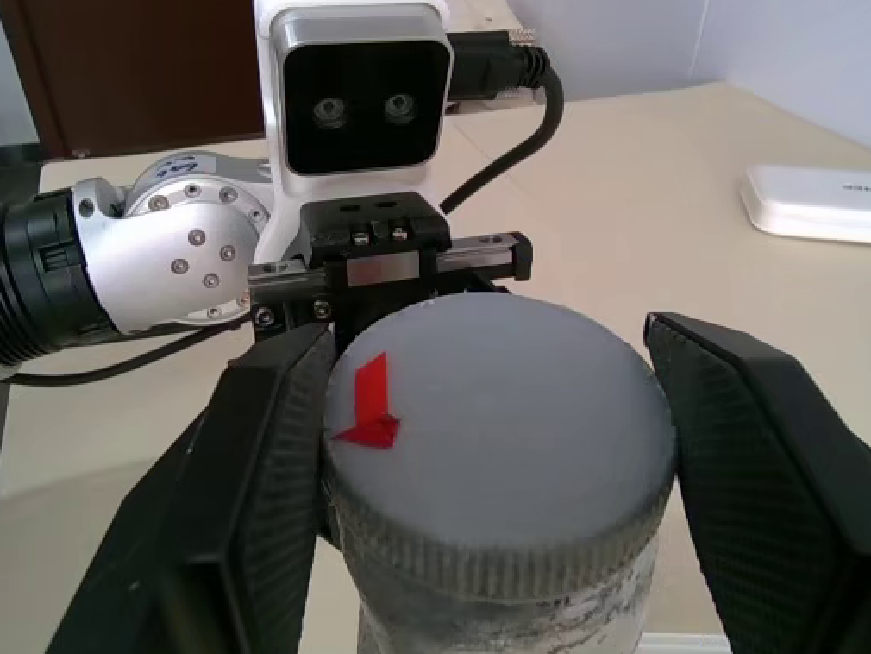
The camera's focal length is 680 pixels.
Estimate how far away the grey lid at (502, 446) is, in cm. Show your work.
Physical size ≈ 4.3 cm
Endpoints: (326, 446), (673, 446)
Apparent size = 673 − 326 = 347 px
Depth = focal length × physical size / apparent size = 680 × 4.3 / 347 = 8.4 cm
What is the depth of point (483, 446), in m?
0.084
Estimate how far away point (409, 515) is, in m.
0.077
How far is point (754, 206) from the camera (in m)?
0.585
